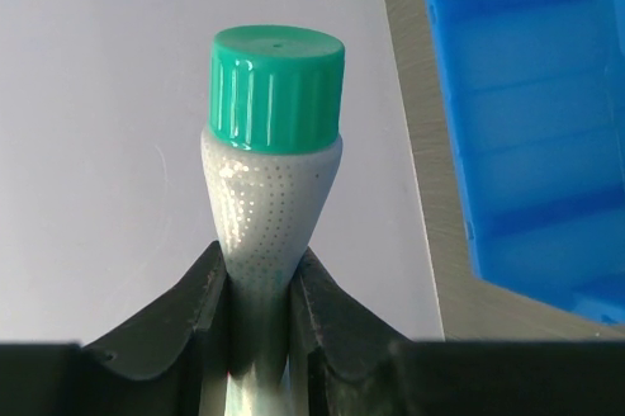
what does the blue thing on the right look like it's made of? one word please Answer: plastic
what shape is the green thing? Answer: it's a short cylinder with a flat round top and ridged sides.
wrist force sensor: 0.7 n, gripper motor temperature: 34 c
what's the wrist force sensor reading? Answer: the wrist force sensor reads 0.7 n.
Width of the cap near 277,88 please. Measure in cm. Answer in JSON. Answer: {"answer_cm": 2.5}
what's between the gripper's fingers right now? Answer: a white dotted bottle or tube
